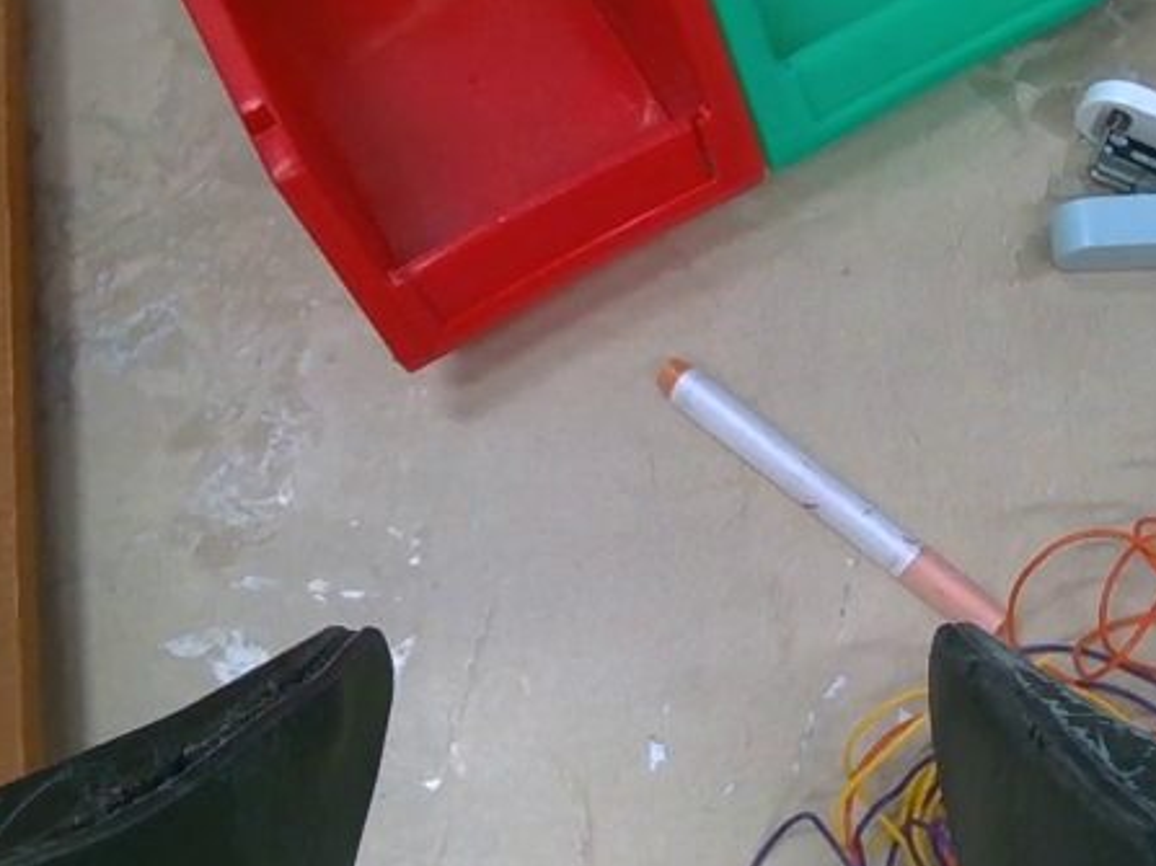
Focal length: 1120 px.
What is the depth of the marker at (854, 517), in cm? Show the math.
Real size ≈ 12.2 cm
Edges: (665, 370), (997, 629)
Size in the image = √((997 - 665)² + (629 - 370)²) = 421 px
Distance from the camera = focal length × real size / size in the image = 1120 × 12.2 / 421 = 32.5 cm
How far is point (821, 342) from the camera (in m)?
0.343
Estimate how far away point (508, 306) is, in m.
0.317
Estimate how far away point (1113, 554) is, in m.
0.326
